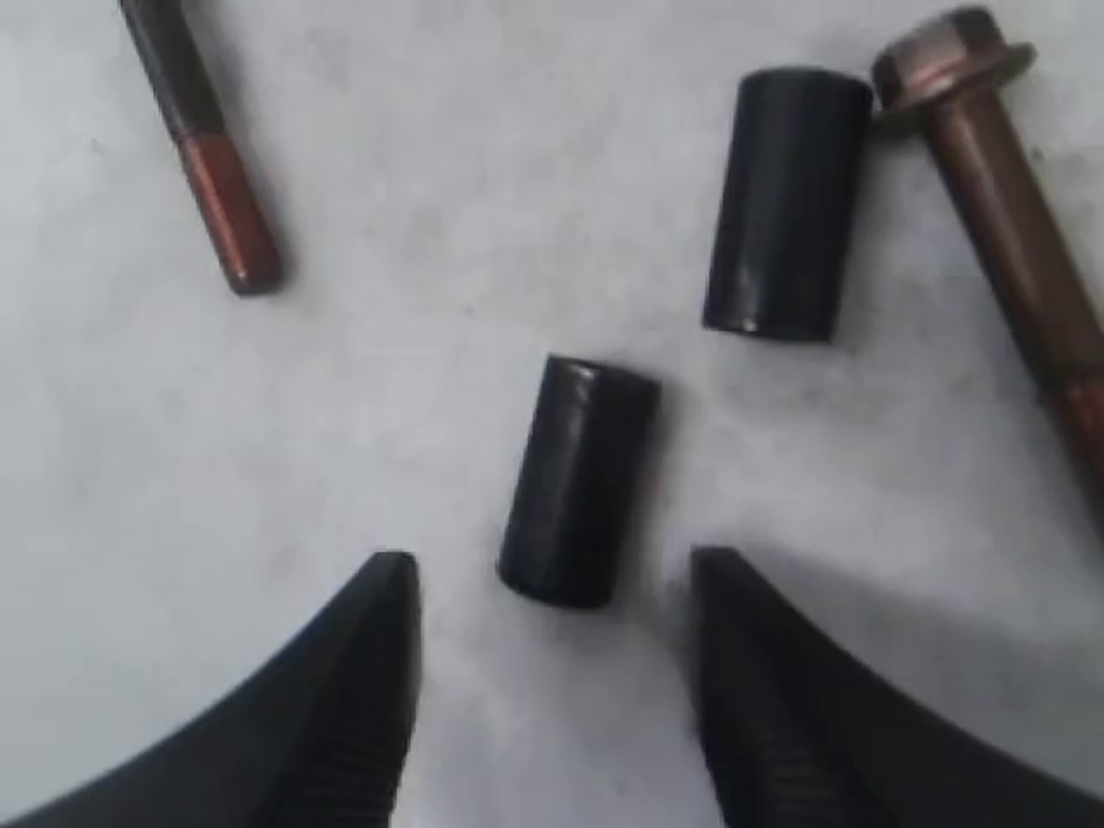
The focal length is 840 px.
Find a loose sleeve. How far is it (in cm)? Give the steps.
Location: (578, 482)
Opposite edges: (549, 605), (607, 365)
Size in the image = √((607 - 549)² + (605 - 365)²) = 247 px
Actual size ≈ 3.4 cm
Distance = focal length · actual size / size in the image = 840 · 3.4 / 247 = 11.6 cm
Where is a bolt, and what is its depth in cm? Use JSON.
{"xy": [1009, 207], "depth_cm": 10.6}
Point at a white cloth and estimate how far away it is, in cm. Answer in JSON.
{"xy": [399, 345], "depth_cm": 14.3}
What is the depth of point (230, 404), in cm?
15.3
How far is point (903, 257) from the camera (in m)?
0.119
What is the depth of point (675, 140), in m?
0.129
